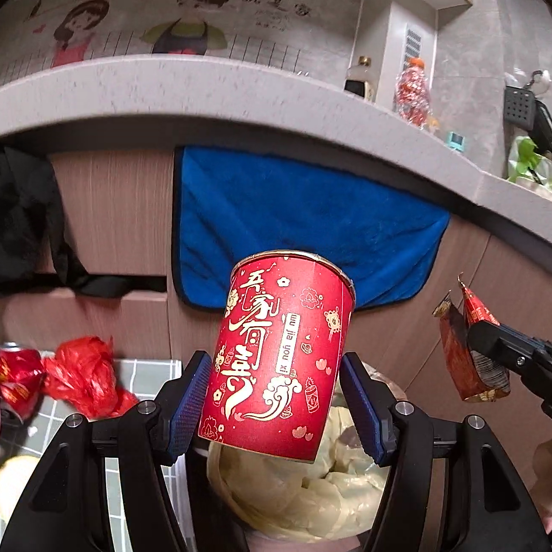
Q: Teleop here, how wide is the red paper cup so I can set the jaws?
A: 51 millimetres
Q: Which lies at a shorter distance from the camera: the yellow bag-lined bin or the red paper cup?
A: The red paper cup
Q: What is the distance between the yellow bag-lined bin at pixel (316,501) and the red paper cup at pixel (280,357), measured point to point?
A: 193 millimetres
